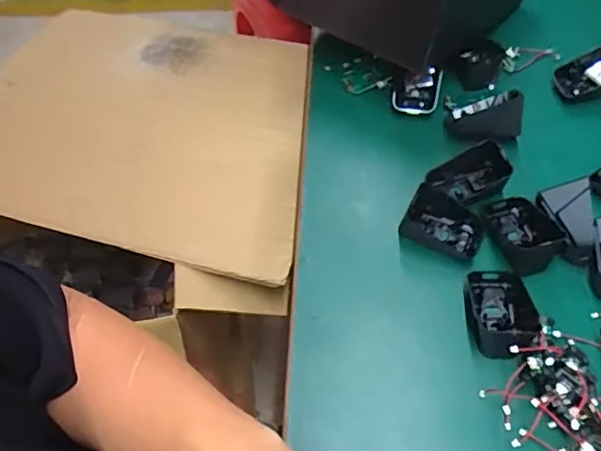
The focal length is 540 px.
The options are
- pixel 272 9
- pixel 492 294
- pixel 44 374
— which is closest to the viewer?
pixel 44 374

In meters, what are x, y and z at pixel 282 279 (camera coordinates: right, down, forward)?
(-0.020, 0.060, 0.601)

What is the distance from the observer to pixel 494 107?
0.523 meters

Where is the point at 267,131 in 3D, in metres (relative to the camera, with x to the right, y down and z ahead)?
(-0.043, -0.122, 0.702)

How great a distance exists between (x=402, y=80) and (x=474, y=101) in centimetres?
7.5

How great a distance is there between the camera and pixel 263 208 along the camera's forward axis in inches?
25.42

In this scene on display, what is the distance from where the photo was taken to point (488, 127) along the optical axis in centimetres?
51.8

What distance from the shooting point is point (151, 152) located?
67.5cm

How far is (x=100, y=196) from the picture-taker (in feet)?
2.129

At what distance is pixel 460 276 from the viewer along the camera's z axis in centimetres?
46.2

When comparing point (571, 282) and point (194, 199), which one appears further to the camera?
point (194, 199)

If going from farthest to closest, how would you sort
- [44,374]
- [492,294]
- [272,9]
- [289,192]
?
[272,9] → [289,192] → [492,294] → [44,374]

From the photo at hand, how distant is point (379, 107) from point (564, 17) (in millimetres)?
213

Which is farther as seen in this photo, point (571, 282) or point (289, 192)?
point (289, 192)

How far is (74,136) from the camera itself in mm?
686

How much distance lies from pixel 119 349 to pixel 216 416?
0.296 ft

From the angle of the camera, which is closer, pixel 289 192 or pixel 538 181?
pixel 538 181

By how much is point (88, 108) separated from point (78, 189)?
5.01 inches

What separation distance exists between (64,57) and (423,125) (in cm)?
53.2

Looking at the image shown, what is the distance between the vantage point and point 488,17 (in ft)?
1.744

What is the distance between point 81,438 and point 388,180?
348mm

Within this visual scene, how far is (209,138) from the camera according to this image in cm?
69.6

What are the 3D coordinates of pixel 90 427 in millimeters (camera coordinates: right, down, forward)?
(-150, 144, 380)
